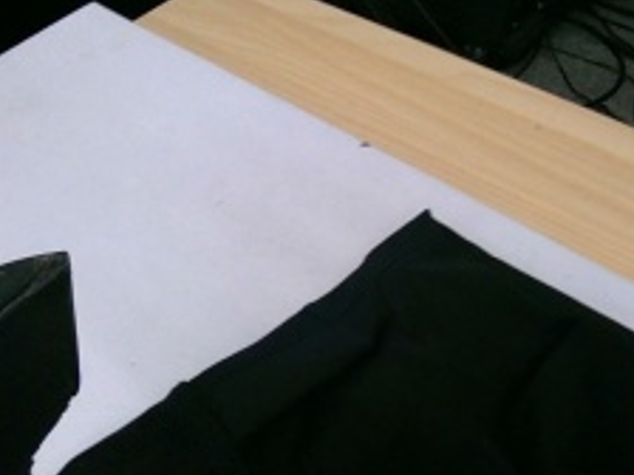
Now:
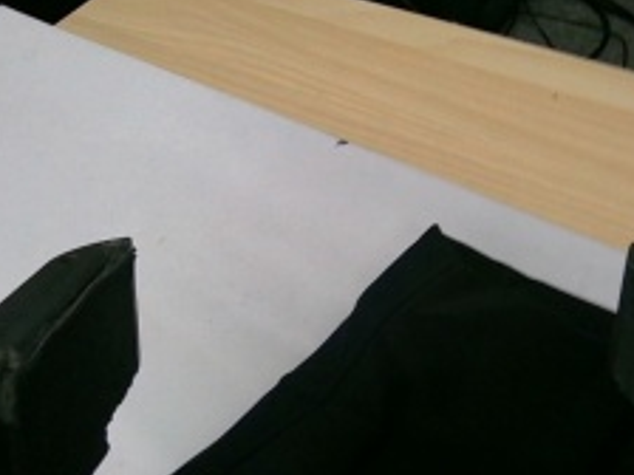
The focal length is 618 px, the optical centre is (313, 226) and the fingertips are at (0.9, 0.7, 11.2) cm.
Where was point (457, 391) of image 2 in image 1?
[429, 324]
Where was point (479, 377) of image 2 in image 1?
[446, 316]
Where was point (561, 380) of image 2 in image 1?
[503, 325]
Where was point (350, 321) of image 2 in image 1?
[358, 271]
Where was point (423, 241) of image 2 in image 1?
[416, 220]
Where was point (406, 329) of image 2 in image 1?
[398, 279]
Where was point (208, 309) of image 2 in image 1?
[253, 256]
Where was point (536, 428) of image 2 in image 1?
[481, 354]
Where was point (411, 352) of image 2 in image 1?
[400, 294]
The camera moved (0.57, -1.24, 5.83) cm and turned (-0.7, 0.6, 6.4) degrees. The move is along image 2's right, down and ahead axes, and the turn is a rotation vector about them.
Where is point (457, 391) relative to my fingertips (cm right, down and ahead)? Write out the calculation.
Match in image 1: (429, 324)
Lens distortion: small
With the camera's turn undone = (429, 324) rotated by (0.7, -0.6, -6.4) degrees = (432, 303)
Parallax in y = 303 - 391 = -88 px
Pixels from centre = 303 - 226 = 77 px
Depth = (focal length * move down - pixels from centre * move ahead) / parallax = (618 * (-1.24) - 77 * 5.83) / (-88) = (-766.32 - 448.91) / (-88) = -1215.23 / (-88) = 13.8 cm
Right of the camera = (x - centre x) * depth / focal length = (457 - 313) * 13.8 / 618 = 3.2 cm
Down from the camera = (y - centre y) * depth / focal length = (391 - 226) * 13.8 / 618 = 3.7 cm
Offset = (right, down, depth) - fingertips = (3.2, 3.7, 13.8) - (0.9, 0.7, 11.2) = (2.3, 3.0, 2.6) cm
Would the fingertips close on that exact spot? no
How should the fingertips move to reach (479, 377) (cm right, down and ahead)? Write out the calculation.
Match in image 1: (446, 316)
Lens distortion: small
With the camera's turn undone = (446, 316) rotated by (0.7, -0.6, -6.4) degrees = (448, 293)
Parallax in y = 293 - 377 = -84 px
Pixels from centre = 293 - 226 = 67 px
Depth = (focal length * move down - pixels from centre * move ahead) / parallax = (618 * (-1.24) - 67 * 5.83) / (-84) = (-766.32 - 390.61) / (-84) = -1156.93 / (-84) = 13.8 cm
Right of the camera = (x - centre x) * depth / focal length = (479 - 313) * 13.8 / 618 = 3.7 cm
Down from the camera = (y - centre y) * depth / focal length = (377 - 226) * 13.8 / 618 = 3.4 cm
Offset = (right, down, depth) - fingertips = (3.7, 3.4, 13.8) - (0.9, 0.7, 11.2) = (2.8, 2.7, 2.6) cm
Would the fingertips close on that exact spot? no
